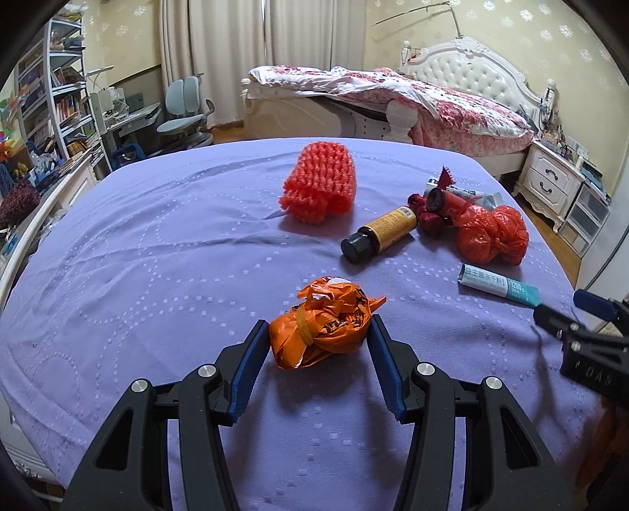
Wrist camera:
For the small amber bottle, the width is 2.2 centimetres.
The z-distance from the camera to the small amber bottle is 17.0 centimetres.
